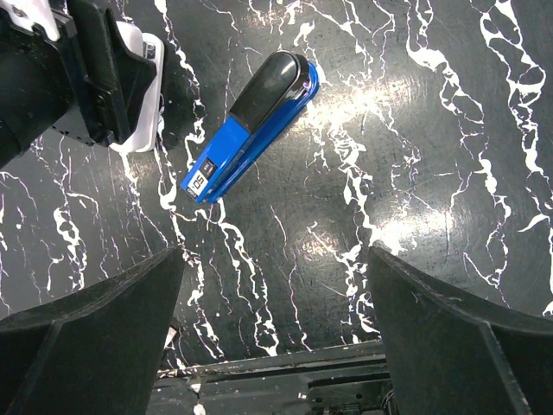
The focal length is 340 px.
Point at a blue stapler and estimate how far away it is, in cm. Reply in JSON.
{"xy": [282, 86], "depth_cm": 23.8}
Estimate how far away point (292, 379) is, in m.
0.345
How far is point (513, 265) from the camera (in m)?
0.283
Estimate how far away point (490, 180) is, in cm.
27.6
